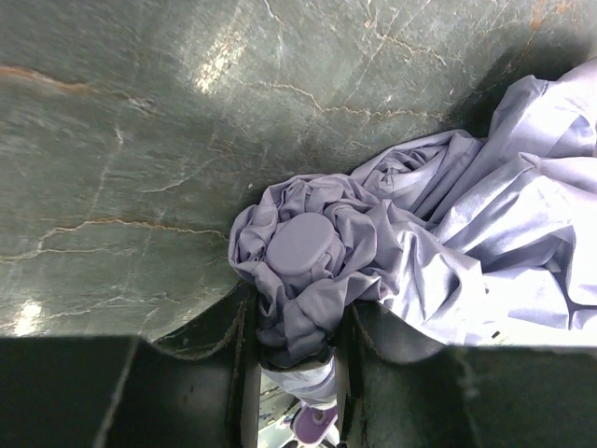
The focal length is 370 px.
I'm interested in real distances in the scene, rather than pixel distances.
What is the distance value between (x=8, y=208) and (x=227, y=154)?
1.89 inches

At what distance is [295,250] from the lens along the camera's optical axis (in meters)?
0.106

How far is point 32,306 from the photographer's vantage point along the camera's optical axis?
0.305 ft

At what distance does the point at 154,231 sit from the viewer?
0.101 meters

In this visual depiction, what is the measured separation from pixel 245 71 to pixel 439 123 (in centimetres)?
10.7

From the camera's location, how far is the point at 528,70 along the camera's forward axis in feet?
0.576

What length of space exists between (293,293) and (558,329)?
12.0 cm

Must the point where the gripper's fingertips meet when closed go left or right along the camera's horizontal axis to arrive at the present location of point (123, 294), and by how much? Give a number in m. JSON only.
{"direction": "left", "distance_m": 0.053}

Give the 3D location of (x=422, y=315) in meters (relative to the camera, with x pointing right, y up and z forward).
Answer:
(0.043, -0.033, 0.133)

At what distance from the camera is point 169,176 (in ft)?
0.294

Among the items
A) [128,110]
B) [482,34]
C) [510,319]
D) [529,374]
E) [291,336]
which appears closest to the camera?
[529,374]

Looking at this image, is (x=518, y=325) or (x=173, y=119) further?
(x=518, y=325)

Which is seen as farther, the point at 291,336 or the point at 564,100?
the point at 564,100

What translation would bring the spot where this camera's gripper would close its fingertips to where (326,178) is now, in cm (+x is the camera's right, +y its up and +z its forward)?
(0.9, 3.5, -2.6)

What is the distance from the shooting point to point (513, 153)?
0.466 ft

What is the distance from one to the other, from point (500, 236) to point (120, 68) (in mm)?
135

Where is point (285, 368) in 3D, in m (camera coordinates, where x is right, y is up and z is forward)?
(-0.005, -0.042, 0.108)

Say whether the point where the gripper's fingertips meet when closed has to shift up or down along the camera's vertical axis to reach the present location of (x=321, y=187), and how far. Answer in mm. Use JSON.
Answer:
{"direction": "up", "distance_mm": 32}

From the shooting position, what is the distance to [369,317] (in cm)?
9.0

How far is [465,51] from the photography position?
13.0cm

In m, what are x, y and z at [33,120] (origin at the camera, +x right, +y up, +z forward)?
(-0.047, 0.018, 0.063)

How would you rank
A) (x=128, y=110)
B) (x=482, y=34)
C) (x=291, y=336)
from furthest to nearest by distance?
(x=482, y=34) → (x=291, y=336) → (x=128, y=110)

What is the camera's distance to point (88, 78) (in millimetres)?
63

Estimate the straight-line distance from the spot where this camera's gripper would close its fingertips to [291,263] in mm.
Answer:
45

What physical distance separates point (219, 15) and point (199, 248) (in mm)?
71

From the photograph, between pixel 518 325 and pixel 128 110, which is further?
pixel 518 325

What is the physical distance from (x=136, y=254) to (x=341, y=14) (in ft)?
0.270
